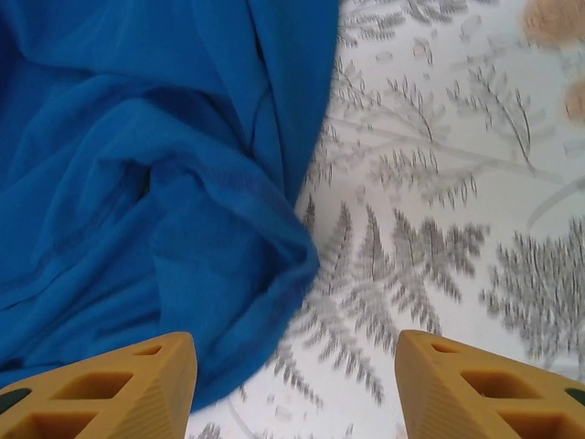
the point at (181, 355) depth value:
84 millimeters.
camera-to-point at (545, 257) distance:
141 millimeters.
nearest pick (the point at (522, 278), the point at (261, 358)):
The point at (522, 278).
